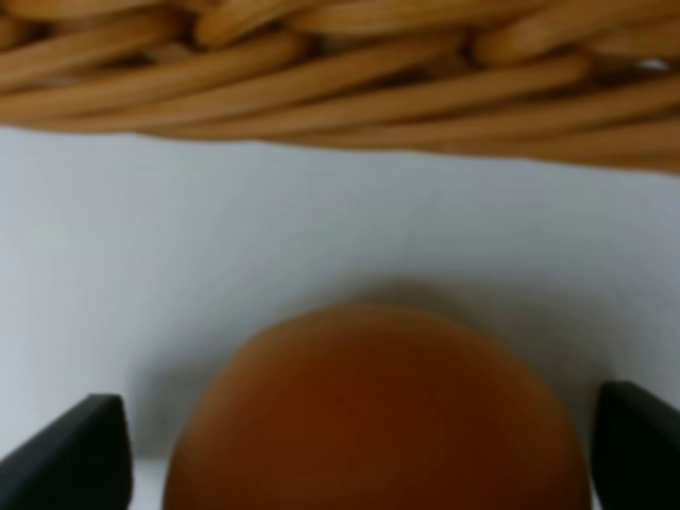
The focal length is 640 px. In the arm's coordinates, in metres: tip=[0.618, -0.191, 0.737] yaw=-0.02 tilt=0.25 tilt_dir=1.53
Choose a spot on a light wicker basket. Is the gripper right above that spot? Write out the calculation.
Light wicker basket: at (556, 80)
Spot straight below the gripper: (364, 424)
Offset right in the image ~ 0.033 m
Offset up in the image ~ 0.062 m
Image right, in the arm's axes = (cos(yaw), sin(yaw)) = (cos(-0.02), sin(-0.02)) = (1.000, -0.020)
Image up, in the arm's axes = (-sin(yaw), cos(yaw)) = (0.020, 1.000)
Move = offset right * image right + offset up * image up = 0.033 * (1.000, -0.020) + 0.062 * (0.020, 1.000) = (0.034, 0.061) m
Goal = tip + move = (0.618, -0.191) + (0.034, 0.061) = (0.652, -0.130) m
Length of the move = sqrt(0.034**2 + 0.061**2) = 0.070 m
Lined up (within 0.02 m)? 0.070 >= 0.02, so no
